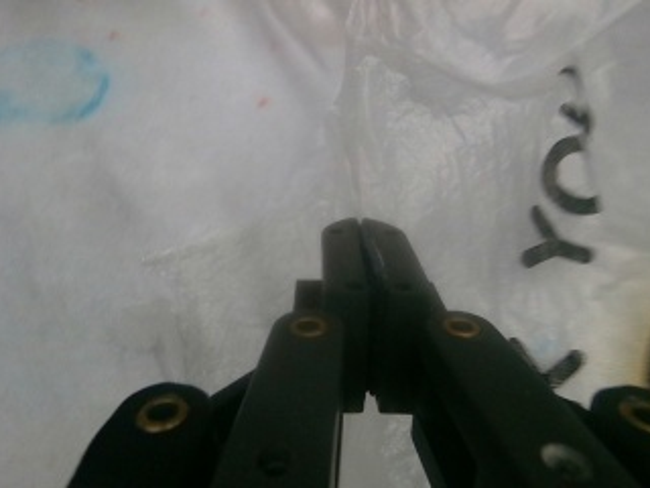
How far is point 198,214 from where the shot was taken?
0.512ft

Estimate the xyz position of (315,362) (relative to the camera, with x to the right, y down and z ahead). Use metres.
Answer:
(-0.001, 0.017, 0.064)

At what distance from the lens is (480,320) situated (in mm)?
73

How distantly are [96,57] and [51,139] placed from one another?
0.044 meters

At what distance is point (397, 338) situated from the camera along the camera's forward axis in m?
0.078

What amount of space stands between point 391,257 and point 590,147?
0.490ft

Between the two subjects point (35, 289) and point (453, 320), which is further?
point (35, 289)

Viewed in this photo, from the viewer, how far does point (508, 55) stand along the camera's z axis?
0.211 m

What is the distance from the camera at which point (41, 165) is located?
0.514 feet

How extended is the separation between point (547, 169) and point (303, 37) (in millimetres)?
123

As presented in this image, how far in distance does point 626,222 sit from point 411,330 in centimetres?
14.4

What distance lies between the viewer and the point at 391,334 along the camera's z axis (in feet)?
0.256

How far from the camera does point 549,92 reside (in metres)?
0.202

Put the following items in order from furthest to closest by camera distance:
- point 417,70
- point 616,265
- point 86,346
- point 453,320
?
1. point 417,70
2. point 616,265
3. point 86,346
4. point 453,320

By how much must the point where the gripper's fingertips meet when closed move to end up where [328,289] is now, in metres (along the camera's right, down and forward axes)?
(-0.008, 0.002, -0.031)

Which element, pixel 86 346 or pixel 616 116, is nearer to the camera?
pixel 86 346

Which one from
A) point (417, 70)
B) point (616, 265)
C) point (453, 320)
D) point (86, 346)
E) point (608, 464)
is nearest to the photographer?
point (608, 464)

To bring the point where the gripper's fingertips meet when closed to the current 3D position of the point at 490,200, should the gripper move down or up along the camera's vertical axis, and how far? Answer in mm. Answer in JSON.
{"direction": "up", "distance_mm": 23}

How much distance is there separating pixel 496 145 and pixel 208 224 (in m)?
0.120

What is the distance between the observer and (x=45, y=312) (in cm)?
13.5

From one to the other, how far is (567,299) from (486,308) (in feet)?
0.103

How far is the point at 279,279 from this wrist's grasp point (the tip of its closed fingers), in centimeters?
4.4

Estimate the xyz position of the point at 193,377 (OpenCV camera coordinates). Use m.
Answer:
(-0.039, 0.040, 0.132)

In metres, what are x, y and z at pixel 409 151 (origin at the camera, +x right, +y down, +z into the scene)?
(0.033, -0.037, 0.175)

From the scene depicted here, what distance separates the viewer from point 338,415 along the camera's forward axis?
0.185 feet

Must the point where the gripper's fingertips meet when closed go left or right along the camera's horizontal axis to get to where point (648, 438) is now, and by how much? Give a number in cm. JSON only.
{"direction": "right", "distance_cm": 3.1}

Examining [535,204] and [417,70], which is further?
[417,70]
